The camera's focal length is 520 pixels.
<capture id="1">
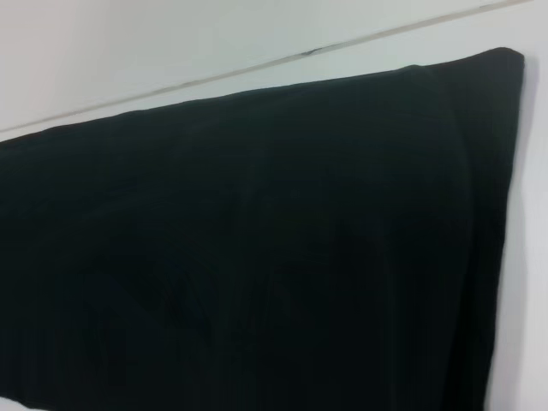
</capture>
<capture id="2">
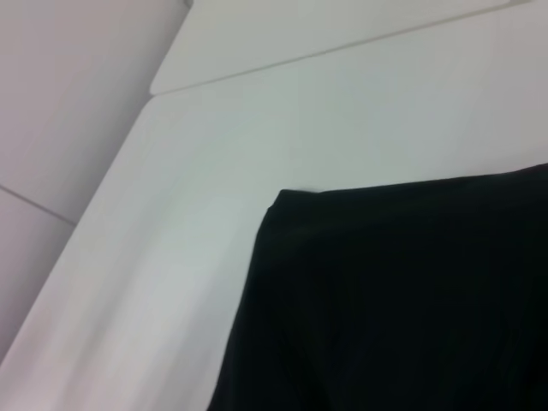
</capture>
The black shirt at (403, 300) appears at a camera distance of 0.297 m.
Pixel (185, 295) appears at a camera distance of 0.454 m.
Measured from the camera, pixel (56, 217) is 0.765 m away.
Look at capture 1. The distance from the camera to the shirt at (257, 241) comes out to 0.296 m.
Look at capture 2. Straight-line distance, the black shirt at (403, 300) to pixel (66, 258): 0.526 m.
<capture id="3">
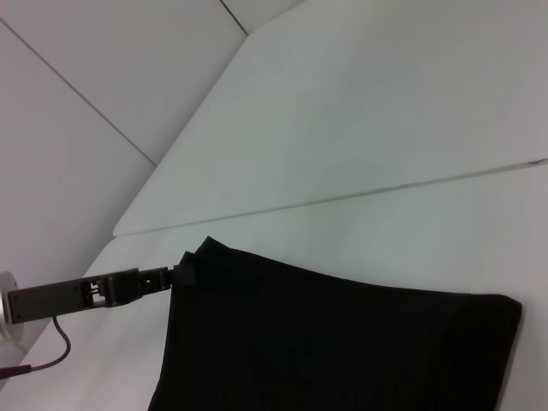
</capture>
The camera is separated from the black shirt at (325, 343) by 0.396 m.
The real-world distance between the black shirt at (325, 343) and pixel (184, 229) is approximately 0.358 m.
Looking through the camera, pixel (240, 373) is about 0.433 m away.
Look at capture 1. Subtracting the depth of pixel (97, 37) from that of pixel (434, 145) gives -0.288 m.
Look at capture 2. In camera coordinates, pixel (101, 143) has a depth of 0.791 m.
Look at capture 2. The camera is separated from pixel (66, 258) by 0.688 m.
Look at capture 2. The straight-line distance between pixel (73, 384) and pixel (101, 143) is 0.393 m.
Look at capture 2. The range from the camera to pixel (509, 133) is 0.307 m.
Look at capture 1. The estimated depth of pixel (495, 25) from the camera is 0.307 m.
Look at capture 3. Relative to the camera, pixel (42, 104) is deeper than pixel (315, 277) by 0.400 m.
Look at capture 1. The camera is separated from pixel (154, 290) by 0.316 m.
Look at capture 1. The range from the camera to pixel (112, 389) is 0.293 m.
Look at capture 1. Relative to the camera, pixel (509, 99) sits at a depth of 0.272 m.
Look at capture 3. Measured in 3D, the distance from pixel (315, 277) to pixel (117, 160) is 0.600 m.
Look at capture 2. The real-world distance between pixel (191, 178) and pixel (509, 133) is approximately 0.338 m.
